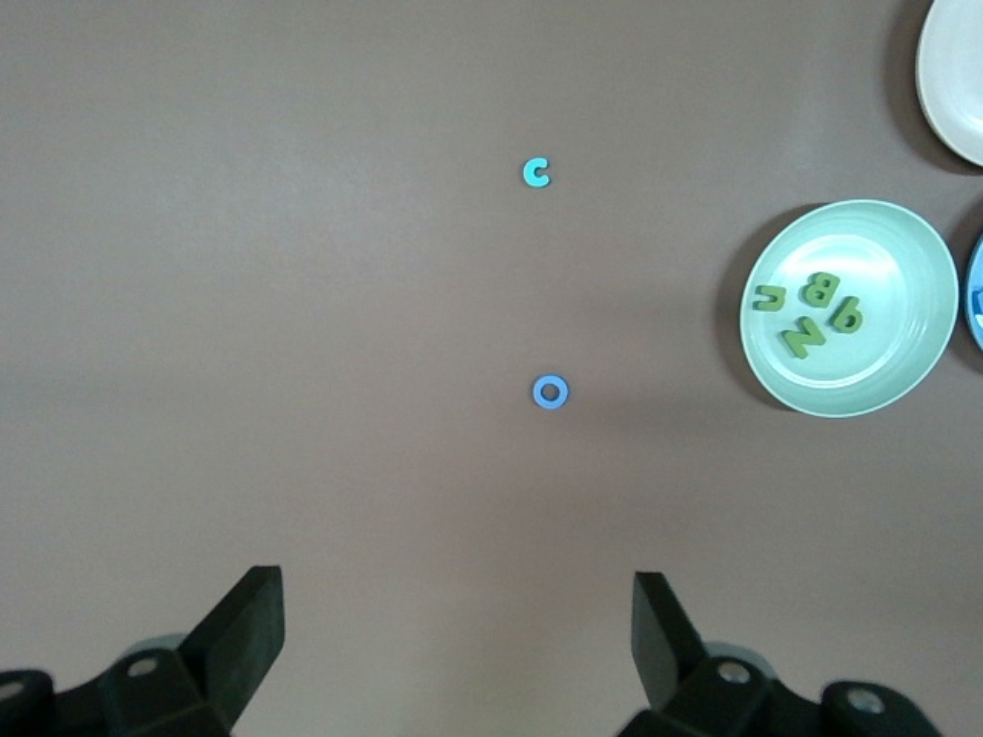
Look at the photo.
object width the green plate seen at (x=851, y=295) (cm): 19.9
